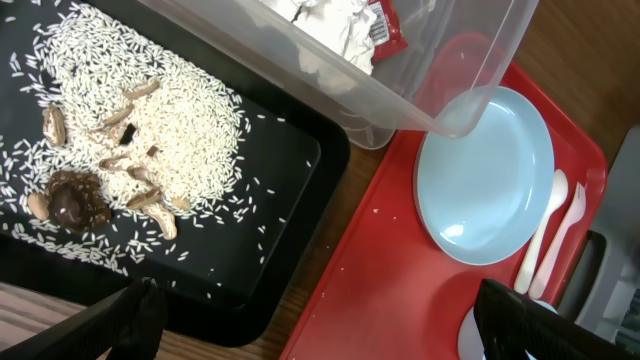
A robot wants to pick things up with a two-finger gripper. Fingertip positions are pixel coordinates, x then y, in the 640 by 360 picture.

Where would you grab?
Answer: [[49, 236], [108, 170]]

